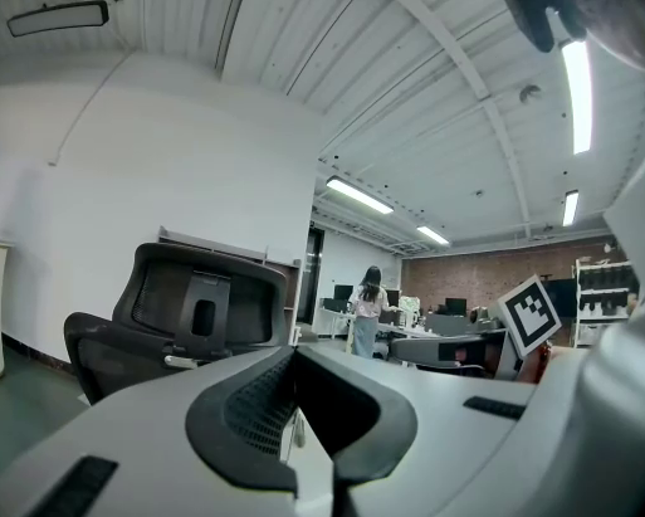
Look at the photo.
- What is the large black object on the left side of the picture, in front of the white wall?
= An office chair
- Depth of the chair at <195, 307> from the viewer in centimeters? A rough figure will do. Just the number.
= 22
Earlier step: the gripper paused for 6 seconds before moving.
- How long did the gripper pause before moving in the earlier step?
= The gripper paused for 6 seconds.
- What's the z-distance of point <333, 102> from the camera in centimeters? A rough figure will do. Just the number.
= 160
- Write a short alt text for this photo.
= A wide-angle view from a gripper in an office with a white ceiling, a brick wall and a person standing in the background.
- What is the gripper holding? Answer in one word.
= Nothing
